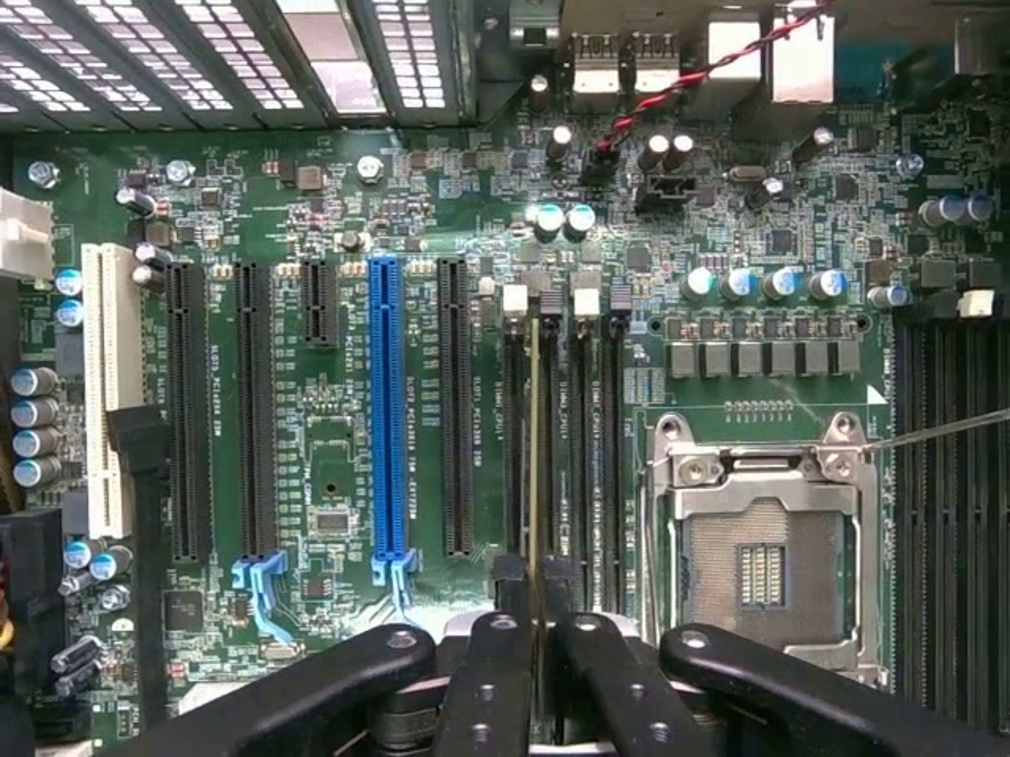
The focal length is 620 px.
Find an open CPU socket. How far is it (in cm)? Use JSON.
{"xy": [758, 552], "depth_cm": 19.6}
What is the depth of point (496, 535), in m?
0.196
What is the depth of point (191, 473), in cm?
18.7
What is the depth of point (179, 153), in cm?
19.2
